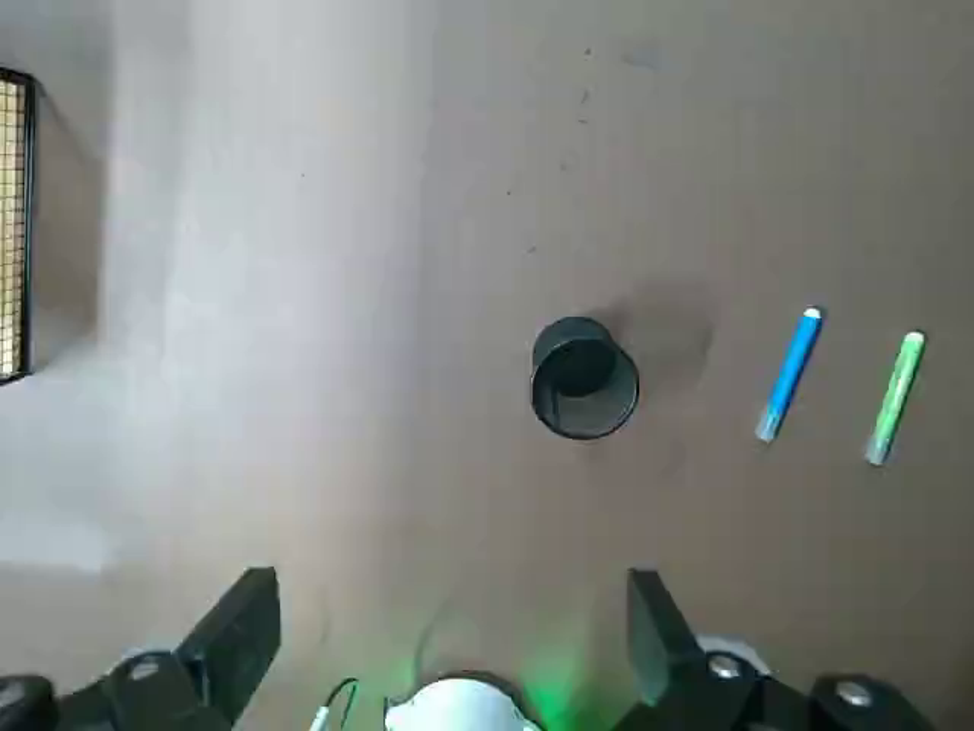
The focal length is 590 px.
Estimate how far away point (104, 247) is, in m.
0.581
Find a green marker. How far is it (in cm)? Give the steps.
Location: (910, 349)
Opposite edges: (873, 463), (917, 331)
Size in the image = sqrt((917 - 873)^2 + (463 - 331)^2) = 139 px
Actual size ≈ 13.6 cm
Distance from the camera = focal length * actual size / size in the image = 590 * 13.6 / 139 = 57.7 cm
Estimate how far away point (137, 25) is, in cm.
52.1
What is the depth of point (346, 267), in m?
0.570
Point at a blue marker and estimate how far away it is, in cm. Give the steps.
Location: (810, 323)
Opposite edges: (762, 440), (816, 308)
Size in the image = sqrt((816 - 762)^2 + (440 - 308)^2) = 143 px
Actual size ≈ 13.9 cm
Distance from the camera = focal length * actual size / size in the image = 590 * 13.9 / 143 = 57.3 cm
